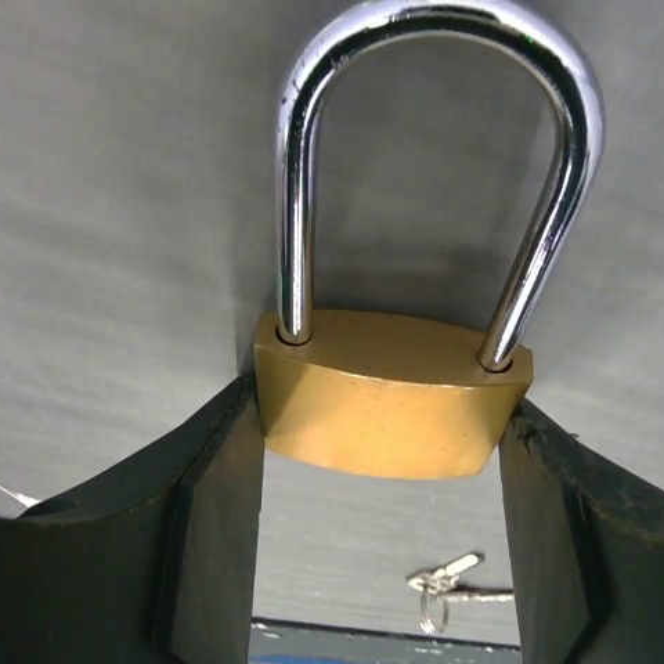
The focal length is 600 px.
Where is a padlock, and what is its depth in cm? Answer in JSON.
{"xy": [389, 390], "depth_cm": 11.9}
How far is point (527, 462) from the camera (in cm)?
11.2
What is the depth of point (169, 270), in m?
0.12
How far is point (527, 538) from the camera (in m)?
0.11
